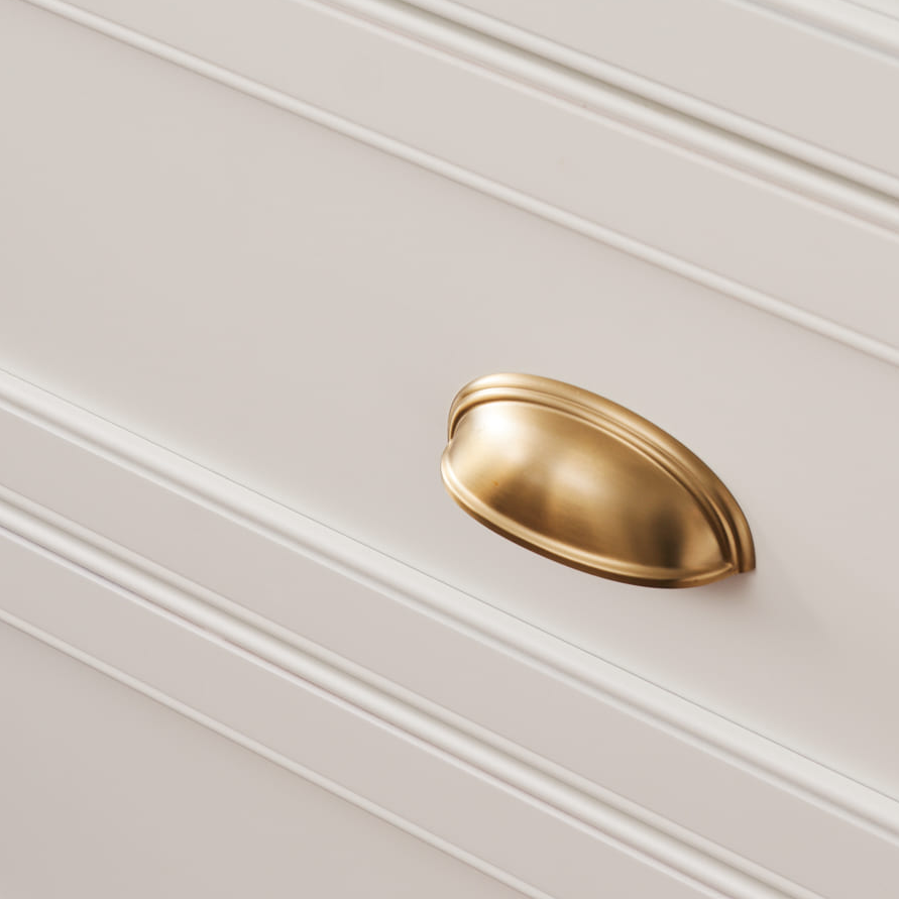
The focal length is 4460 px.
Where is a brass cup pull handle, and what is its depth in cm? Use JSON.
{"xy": [590, 485], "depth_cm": 133.1}
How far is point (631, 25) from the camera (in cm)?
125.2
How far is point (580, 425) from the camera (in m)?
1.334
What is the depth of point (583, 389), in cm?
133.9
